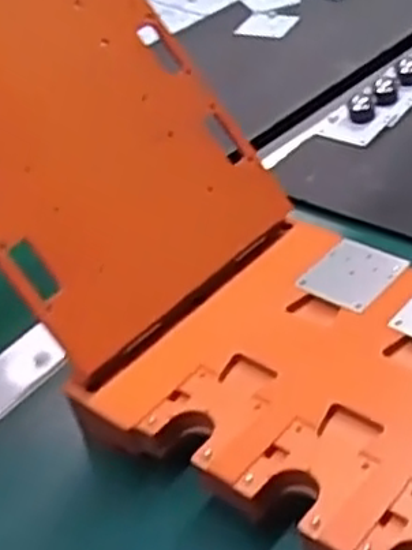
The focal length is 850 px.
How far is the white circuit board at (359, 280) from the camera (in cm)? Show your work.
Opposite edges: (297, 287), (407, 261)
True span ≈ 6.1 cm
Span in the image = √((407 − 297)² + (287 − 261)²) = 113 px
Distance from the camera = focal length × true span / span in the image = 850 × 6.1 / 113 = 45.9 cm
